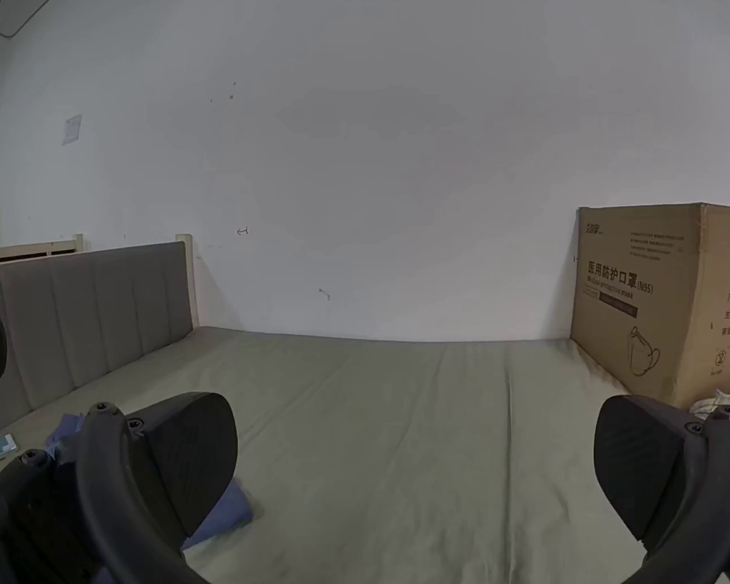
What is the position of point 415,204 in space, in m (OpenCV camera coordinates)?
(0.168, -0.291, 1.045)

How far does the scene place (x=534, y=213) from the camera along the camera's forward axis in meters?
0.976

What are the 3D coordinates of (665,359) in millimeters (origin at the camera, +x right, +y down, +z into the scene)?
(660, 185, 504)

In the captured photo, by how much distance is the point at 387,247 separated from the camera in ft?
3.593

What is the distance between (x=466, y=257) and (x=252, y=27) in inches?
50.98

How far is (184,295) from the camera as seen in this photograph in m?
1.192

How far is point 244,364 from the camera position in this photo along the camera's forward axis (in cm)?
95.3

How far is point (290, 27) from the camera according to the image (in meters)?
0.975

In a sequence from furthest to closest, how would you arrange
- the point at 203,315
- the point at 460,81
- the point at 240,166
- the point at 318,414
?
1. the point at 203,315
2. the point at 240,166
3. the point at 460,81
4. the point at 318,414

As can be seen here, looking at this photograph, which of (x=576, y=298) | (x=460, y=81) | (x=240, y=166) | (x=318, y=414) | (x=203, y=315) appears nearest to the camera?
(x=318, y=414)

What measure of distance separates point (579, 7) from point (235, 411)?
5.847 feet

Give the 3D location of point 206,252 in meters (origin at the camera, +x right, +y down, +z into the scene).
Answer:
(-0.656, -0.140, 1.232)

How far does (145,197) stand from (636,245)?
186.0 cm

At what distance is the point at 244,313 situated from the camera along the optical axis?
1254 millimetres

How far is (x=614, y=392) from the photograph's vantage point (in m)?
0.640

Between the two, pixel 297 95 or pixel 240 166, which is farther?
pixel 240 166

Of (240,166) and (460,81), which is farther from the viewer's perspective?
(240,166)

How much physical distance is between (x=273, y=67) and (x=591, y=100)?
4.042 feet

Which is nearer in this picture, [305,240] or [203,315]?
[305,240]

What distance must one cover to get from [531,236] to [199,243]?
1280 millimetres

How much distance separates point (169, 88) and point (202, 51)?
0.229 metres

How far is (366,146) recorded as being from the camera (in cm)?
103.1

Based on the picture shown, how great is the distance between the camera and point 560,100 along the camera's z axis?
853 mm
